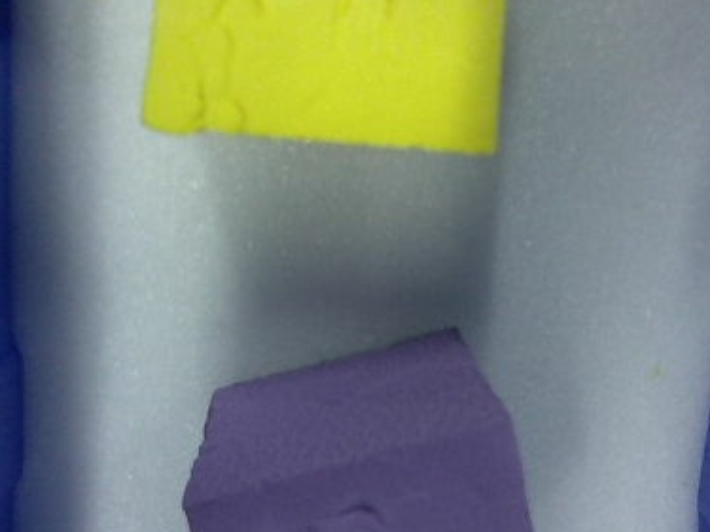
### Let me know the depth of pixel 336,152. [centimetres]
That's 20.7 centimetres.

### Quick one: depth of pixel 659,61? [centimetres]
It's about 20.4 centimetres away.

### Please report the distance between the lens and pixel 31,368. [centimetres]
It's about 21.4 centimetres away.

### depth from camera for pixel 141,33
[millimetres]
201 millimetres.

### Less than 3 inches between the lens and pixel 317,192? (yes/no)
no

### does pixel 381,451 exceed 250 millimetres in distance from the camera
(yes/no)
no

